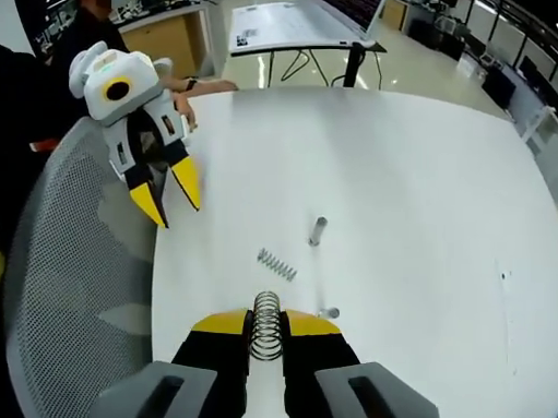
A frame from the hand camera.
[request] Which is farther away in this picture, the spot at pixel (x=363, y=112) or the spot at pixel (x=286, y=293)?
[reply] the spot at pixel (x=363, y=112)
[request] What's the length of the vector from the spot at pixel (x=66, y=211) to the spot at pixel (x=363, y=112)?
[reply] 54 centimetres
[request] Please tell me the depth of the spot at pixel (x=387, y=357) as seen from the camera.
[reply] 22 centimetres
[request] Range to the spot at pixel (x=428, y=76)?
[reply] 226 centimetres
[request] So which is further, the spot at pixel (x=353, y=33) or the spot at pixel (x=78, y=166)?
[reply] the spot at pixel (x=353, y=33)
[request] Find the real distance, not the image one, between the spot at pixel (x=387, y=357) and the spot at pixel (x=78, y=166).
[reply] 46 centimetres
[request] How far from the camera would you say the spot at pixel (x=66, y=211) is?
[reply] 19 centimetres
